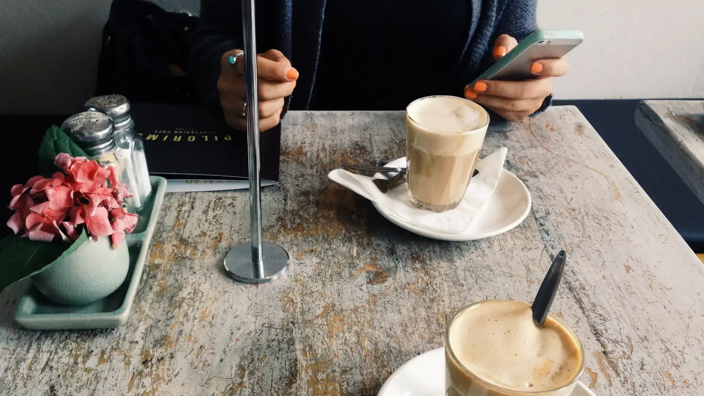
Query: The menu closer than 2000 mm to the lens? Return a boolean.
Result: True
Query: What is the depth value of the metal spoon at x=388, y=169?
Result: 687 mm
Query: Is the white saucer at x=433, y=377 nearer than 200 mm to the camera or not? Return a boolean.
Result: False
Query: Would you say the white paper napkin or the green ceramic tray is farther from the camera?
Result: The white paper napkin
